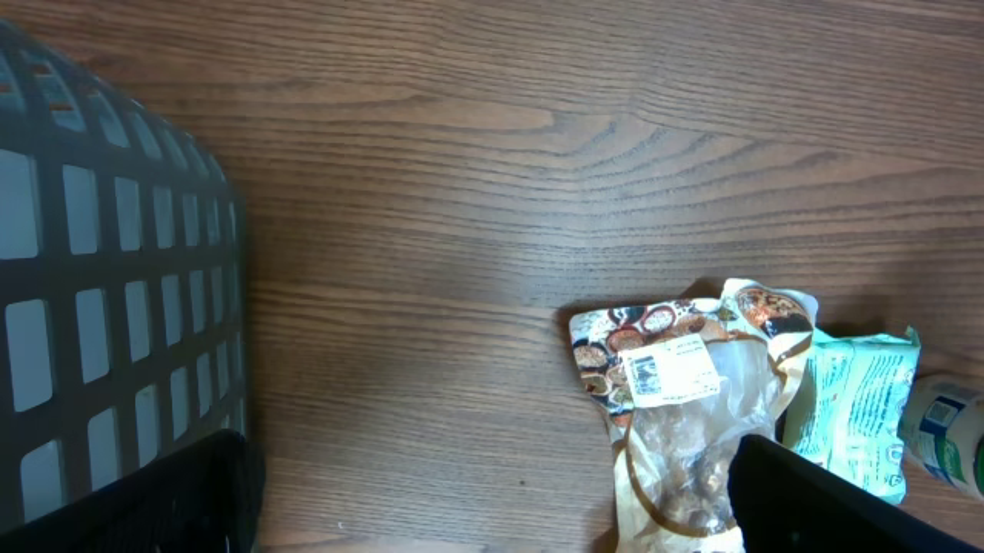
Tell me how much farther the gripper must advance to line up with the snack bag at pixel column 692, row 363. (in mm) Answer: Around 166 millimetres to go.
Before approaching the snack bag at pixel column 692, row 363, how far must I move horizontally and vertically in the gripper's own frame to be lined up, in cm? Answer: Go 11.5 centimetres to the right and 9.8 centimetres down.
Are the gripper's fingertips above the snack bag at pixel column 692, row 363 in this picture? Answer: No.
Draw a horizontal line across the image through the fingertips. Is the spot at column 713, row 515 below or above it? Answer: The spot at column 713, row 515 appears below the fingertips in the image.
